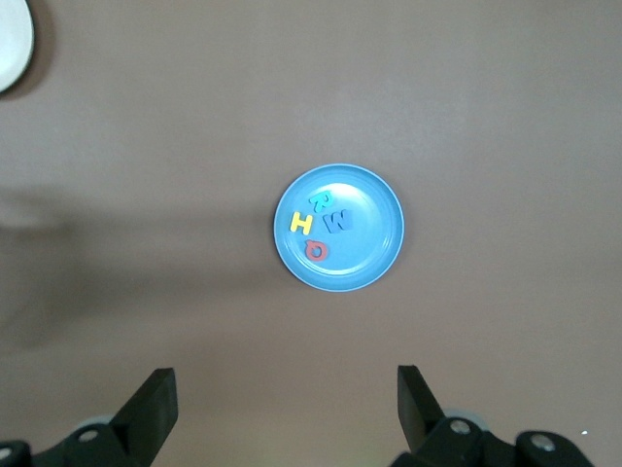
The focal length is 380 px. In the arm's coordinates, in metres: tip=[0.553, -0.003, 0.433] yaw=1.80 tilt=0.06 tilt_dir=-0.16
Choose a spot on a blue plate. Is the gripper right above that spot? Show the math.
Blue plate: pixel (340, 216)
Spot straight below the gripper: (309, 227)
Offset right in the picture ≈ 0.049 m
Offset up in the picture ≈ 0.016 m
Picture right, in the arm's axes = (cos(yaw), sin(yaw)) = (cos(1.80), sin(1.80)) = (-0.227, 0.974)
Picture up, in the arm's axes = (-sin(yaw), cos(yaw)) = (-0.974, -0.227)
Move = offset right · picture right + offset up · picture up = 0.049 · (-0.227, 0.974) + 0.016 · (-0.974, -0.227) = (-0.027, 0.044) m
Goal = tip + move = (0.553, -0.003) + (-0.027, 0.044) = (0.526, 0.041) m
Length of the move = √((-0.027)² + 0.044²) = 0.052 m
Lined up (within 0.02 m)? 0.052 ≥ 0.02, so no
